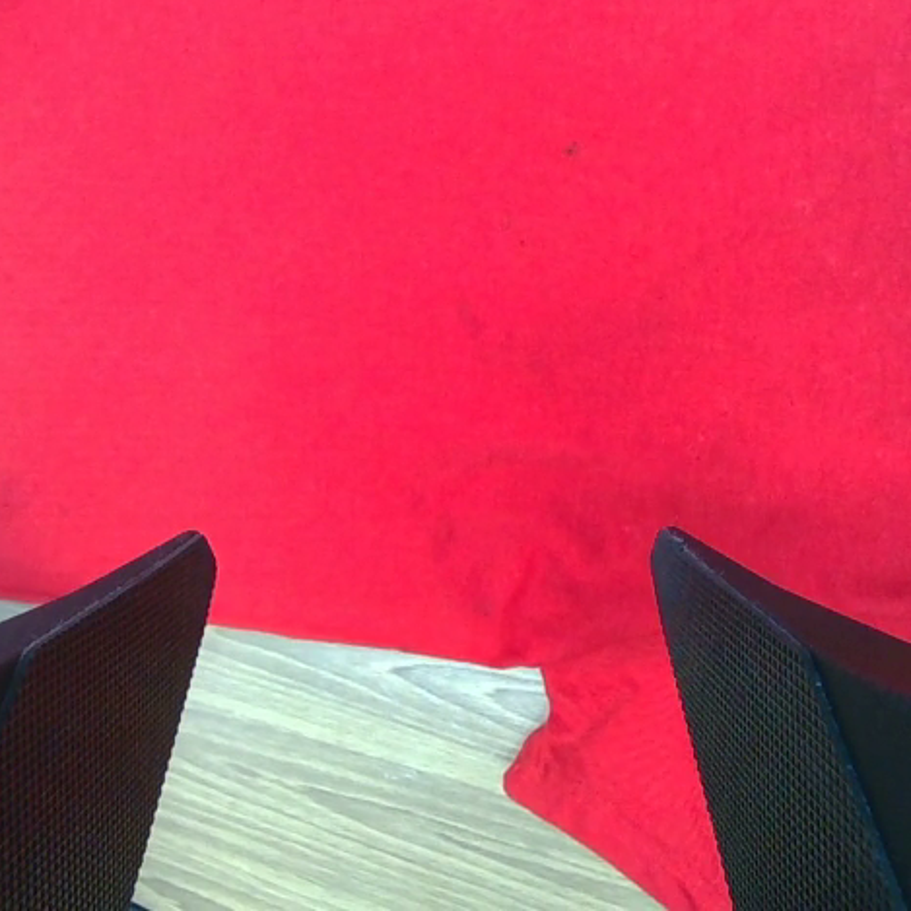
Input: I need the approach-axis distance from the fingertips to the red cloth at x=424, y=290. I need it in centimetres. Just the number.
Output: 16.4
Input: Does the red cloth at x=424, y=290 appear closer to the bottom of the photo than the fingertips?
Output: no
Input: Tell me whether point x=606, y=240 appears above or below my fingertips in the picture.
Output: above
